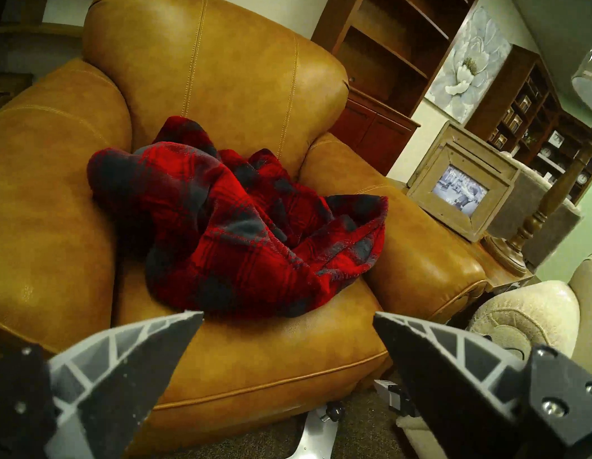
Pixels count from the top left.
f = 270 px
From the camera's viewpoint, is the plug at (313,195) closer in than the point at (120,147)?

no plug visible

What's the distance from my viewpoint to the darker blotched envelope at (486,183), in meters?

no darker blotched envelope in this image

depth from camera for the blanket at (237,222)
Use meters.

roughly 0.344 meters

